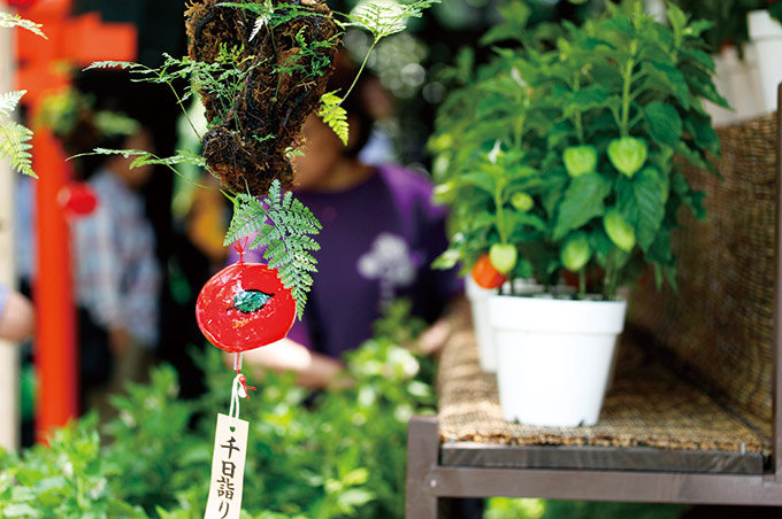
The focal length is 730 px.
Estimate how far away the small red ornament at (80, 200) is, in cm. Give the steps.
Edge pixels: (58, 200), (97, 200)
Actual size ~ 15.3 cm
Size in the image = 97 - 58 = 39 px
Distance = focal length * actual size / size in the image = 730 * 15.3 / 39 = 286.4 cm
